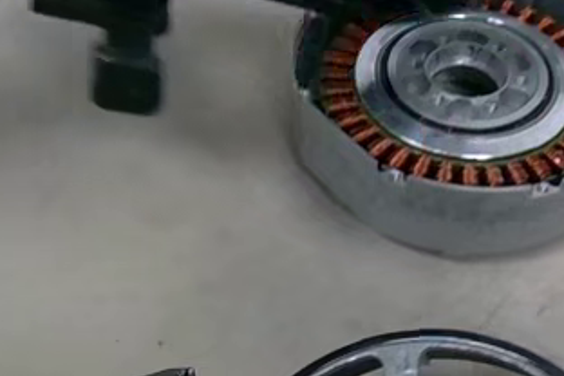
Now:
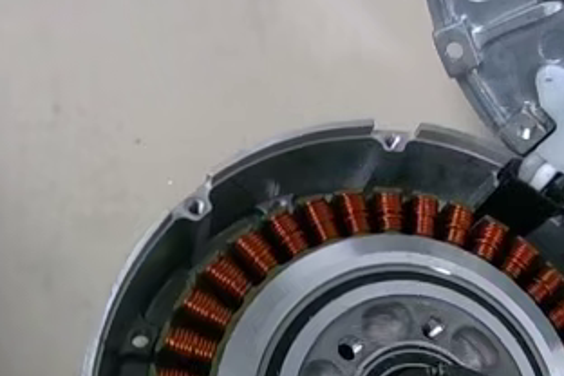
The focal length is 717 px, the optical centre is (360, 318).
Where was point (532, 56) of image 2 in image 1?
out of view
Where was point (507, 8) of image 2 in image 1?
out of view
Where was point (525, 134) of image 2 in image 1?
out of view
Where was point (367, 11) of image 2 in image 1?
out of view
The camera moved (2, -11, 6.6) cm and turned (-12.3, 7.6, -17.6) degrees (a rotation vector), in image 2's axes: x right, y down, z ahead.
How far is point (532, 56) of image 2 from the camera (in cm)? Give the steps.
Match in image 1: out of view, so can't triangulate
Depth by eye: about 11.2 cm
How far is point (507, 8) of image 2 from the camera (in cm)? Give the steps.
Match in image 1: out of view, so can't triangulate
Depth by eye: about 11.0 cm
